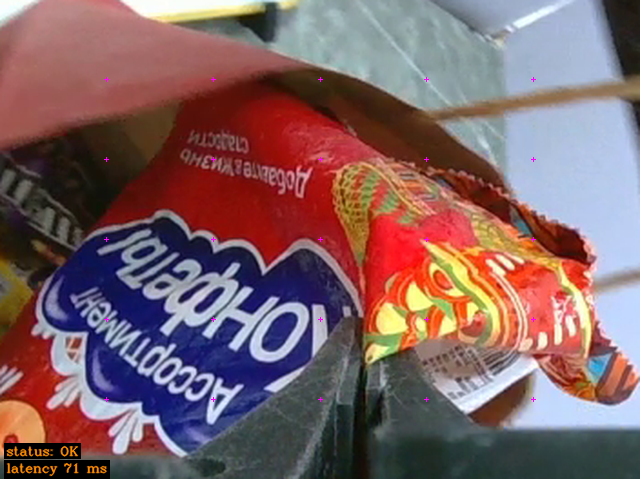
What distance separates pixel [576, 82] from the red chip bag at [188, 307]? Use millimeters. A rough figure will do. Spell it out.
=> six hundred ninety-eight millimetres
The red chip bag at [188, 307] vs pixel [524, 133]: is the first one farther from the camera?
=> no
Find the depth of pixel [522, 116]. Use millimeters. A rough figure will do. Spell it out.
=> eight hundred nineteen millimetres
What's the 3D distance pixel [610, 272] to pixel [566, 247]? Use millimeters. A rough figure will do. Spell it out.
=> five hundred eighty-six millimetres
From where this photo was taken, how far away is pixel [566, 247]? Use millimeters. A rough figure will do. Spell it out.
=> one hundred fifty-five millimetres
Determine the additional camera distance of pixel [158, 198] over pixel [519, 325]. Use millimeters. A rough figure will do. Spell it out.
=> eighty-two millimetres
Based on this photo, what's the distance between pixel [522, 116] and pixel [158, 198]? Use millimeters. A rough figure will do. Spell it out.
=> six hundred seventy-nine millimetres
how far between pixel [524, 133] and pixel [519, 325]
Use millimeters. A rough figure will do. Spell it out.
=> seven hundred twenty millimetres
